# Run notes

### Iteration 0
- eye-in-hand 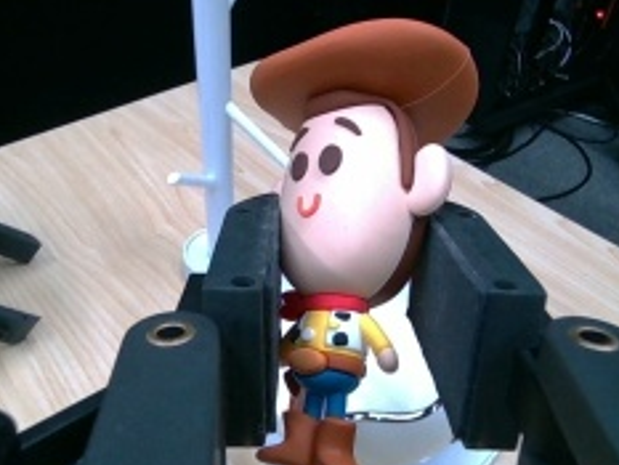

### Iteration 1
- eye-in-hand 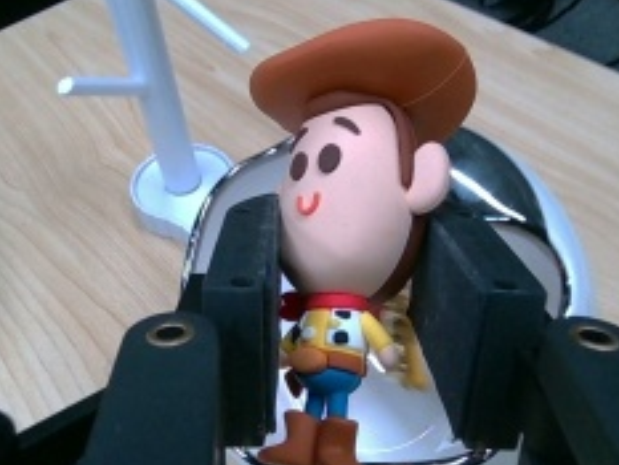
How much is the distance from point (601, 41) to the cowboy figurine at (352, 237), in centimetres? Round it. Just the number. 159
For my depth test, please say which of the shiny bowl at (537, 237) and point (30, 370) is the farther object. point (30, 370)
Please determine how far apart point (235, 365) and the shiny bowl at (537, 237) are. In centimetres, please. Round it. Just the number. 11
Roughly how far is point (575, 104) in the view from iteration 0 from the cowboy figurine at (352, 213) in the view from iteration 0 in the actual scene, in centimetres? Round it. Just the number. 201
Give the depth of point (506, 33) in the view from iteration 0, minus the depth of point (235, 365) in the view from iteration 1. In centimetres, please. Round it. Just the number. 136
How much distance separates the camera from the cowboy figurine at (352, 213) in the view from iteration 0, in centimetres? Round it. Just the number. 9
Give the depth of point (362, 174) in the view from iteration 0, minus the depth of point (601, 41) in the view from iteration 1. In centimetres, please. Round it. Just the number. -133
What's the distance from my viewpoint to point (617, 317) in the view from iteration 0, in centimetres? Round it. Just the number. 42
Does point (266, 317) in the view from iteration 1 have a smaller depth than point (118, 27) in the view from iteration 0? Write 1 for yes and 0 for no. 1
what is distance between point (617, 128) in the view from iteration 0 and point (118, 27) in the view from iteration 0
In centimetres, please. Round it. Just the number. 158
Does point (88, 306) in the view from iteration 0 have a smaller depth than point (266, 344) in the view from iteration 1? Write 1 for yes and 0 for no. 0
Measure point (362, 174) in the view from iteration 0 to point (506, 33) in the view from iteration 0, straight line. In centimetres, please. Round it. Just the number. 151
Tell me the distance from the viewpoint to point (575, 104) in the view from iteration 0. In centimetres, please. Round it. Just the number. 186
